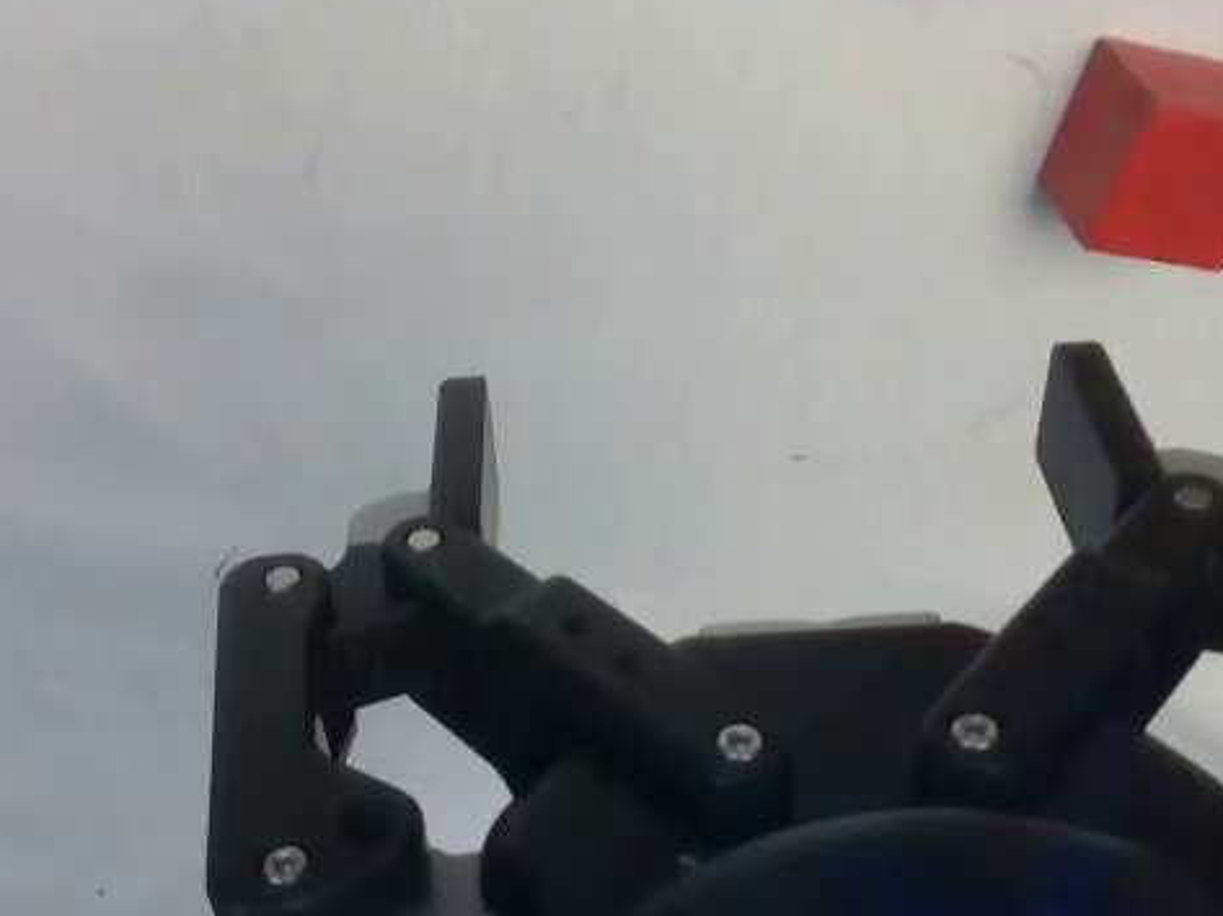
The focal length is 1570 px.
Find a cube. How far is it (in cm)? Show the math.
Position in the image: (1167, 151)
Edge pixels: (1123, 254), (1208, 59)
Apparent size = sqrt((1208 - 1123)^2 + (254 - 59)^2) = 213 px
Actual size ≈ 6.8 cm
Depth = focal length * actual size / apparent size = 1570 * 6.8 / 213 = 50.1 cm
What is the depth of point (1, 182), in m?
0.503
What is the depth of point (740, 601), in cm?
64.5
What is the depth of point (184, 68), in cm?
48.3
